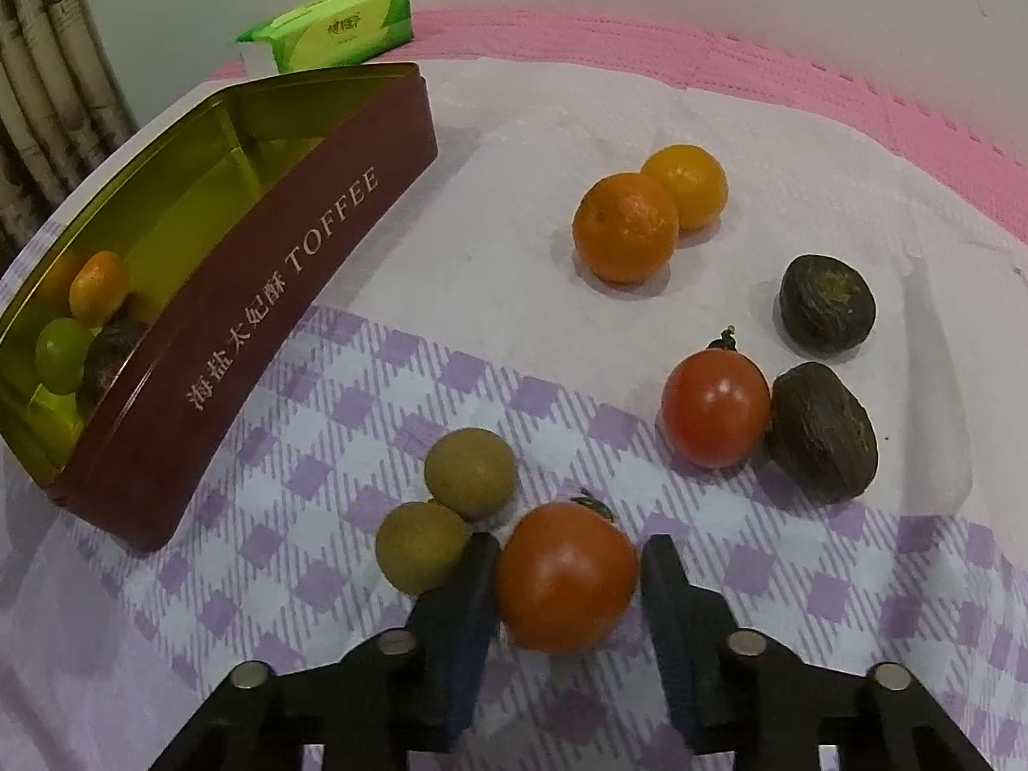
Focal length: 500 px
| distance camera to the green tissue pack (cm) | 27.0 |
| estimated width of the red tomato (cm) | 3.2 |
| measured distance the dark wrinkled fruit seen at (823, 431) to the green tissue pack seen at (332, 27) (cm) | 42.9 |
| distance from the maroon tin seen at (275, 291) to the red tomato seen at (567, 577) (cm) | 13.9 |
